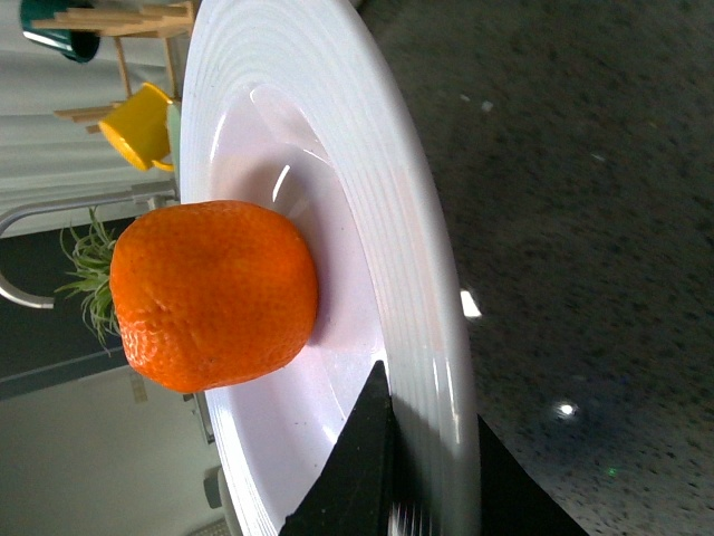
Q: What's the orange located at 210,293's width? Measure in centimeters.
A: 6.9 cm
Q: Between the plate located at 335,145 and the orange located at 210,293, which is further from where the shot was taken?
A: the orange
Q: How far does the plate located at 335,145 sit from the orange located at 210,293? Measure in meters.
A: 0.076 m
